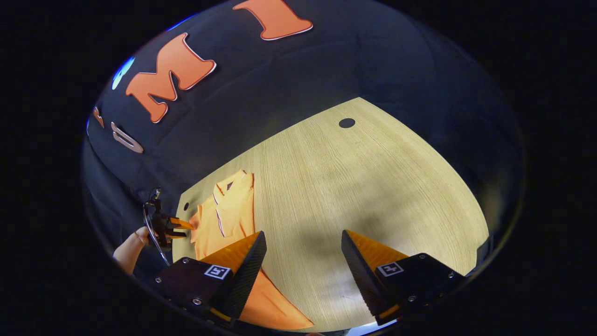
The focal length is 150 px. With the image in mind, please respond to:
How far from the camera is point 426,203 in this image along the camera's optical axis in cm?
20.0

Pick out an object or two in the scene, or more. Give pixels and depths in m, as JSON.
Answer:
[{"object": "shirt", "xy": [226, 217], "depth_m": 0.408}]

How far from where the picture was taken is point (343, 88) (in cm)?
44.3

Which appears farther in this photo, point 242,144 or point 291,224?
point 242,144

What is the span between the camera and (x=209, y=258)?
8.0 centimetres

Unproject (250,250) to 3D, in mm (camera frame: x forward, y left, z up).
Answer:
(104, 41, -75)

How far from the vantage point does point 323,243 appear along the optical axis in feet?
0.833

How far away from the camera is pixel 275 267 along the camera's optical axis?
25.8 cm

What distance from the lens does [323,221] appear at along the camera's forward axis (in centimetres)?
28.4

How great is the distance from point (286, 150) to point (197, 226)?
48.9 centimetres

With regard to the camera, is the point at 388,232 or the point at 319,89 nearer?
the point at 388,232

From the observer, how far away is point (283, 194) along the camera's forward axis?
1.236 ft

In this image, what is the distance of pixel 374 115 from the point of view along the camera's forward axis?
15.54 inches

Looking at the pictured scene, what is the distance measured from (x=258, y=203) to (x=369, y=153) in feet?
1.069

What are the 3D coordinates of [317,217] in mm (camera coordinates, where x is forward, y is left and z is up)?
(296, -38, -107)

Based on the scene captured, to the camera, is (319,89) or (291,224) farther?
(319,89)

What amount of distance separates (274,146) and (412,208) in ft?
1.560

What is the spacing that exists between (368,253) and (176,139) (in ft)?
2.314
